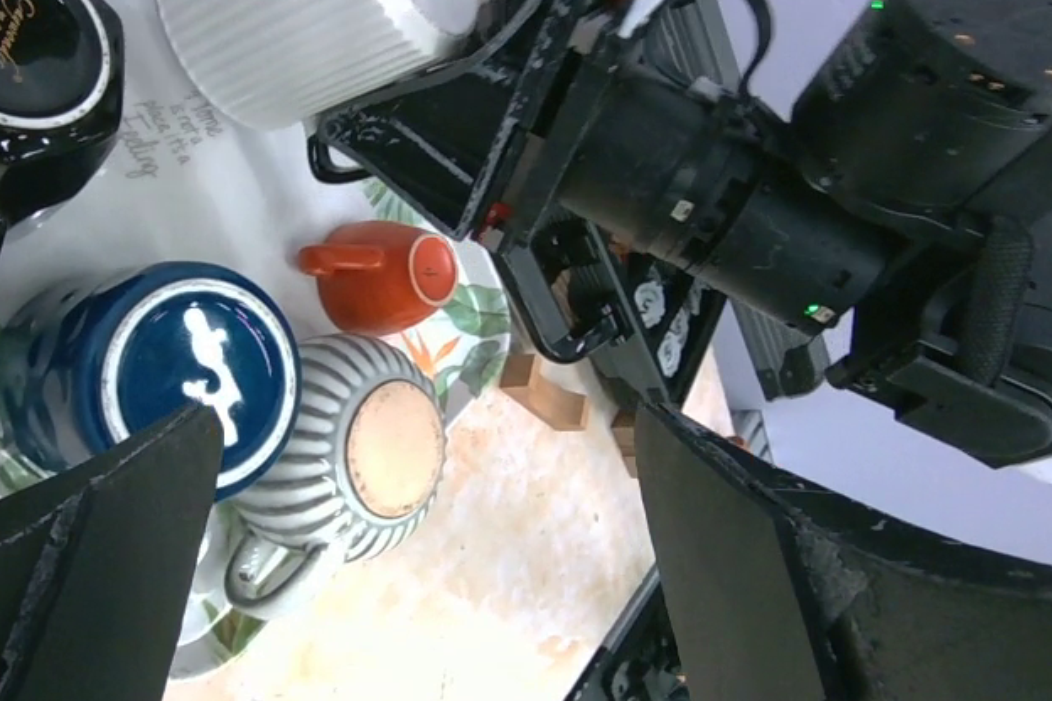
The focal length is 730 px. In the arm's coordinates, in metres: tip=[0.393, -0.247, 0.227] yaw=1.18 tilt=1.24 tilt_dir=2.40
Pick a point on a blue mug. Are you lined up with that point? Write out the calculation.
Blue mug: at (147, 341)
Spot straight below the gripper: (66, 455)
Offset right in the image ≈ -0.011 m (measured parallel to the ground, though from here the point appears right of the landing spot)
Offset up in the image ≈ 0.032 m
Image right, in the arm's axes = (cos(yaw), sin(yaw)) = (cos(1.18), sin(1.18)) = (0.381, 0.925)
Image up, in the arm's axes = (-sin(yaw), cos(yaw)) = (-0.925, 0.381)
Move = offset right × image right + offset up × image up = -0.011 × (0.381, 0.925) + 0.032 × (-0.925, 0.381) = (-0.034, 0.002) m
New position = tip + move = (0.393, -0.247) + (-0.034, 0.002) = (0.359, -0.245) m
Distance to move = √((-0.034)² + 0.002²) = 0.034 m
Lined up (within 0.02 m)? 0.034 ≥ 0.02, so no
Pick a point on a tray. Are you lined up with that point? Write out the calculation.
Tray: at (206, 194)
Spot straight below the gripper: (66, 455)
Offset right in the image ≈ 0.046 m
Offset up in the image ≈ 0.123 m
Image right, in the arm's axes = (cos(yaw), sin(yaw)) = (cos(1.18), sin(1.18)) = (0.381, 0.925)
Image up, in the arm's axes = (-sin(yaw), cos(yaw)) = (-0.925, 0.381)
Move = offset right × image right + offset up × image up = 0.046 × (0.381, 0.925) + 0.123 × (-0.925, 0.381) = (-0.096, 0.089) m
New position = tip + move = (0.393, -0.247) + (-0.096, 0.089) = (0.297, -0.158) m
Distance to move = √((-0.096)² + 0.089²) = 0.131 m
Lined up (within 0.02 m)? 0.131 ≥ 0.02, so no
